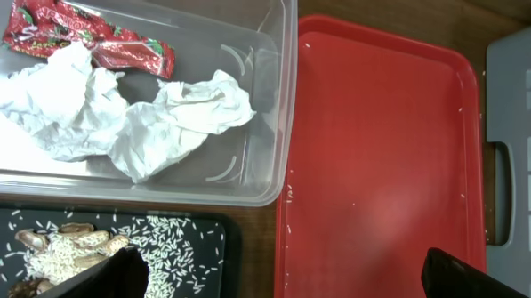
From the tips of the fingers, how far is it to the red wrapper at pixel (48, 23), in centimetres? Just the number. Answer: 29.7
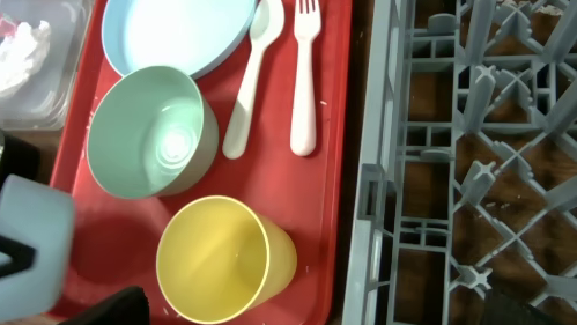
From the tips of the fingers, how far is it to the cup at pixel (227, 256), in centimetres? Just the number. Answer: 21.2
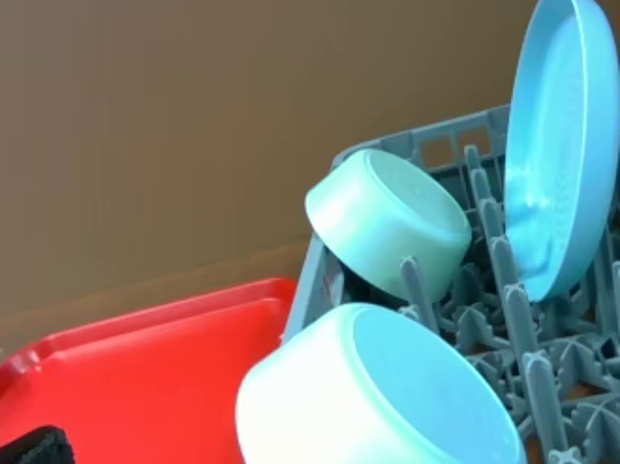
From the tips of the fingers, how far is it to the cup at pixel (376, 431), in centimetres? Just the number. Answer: 10.7
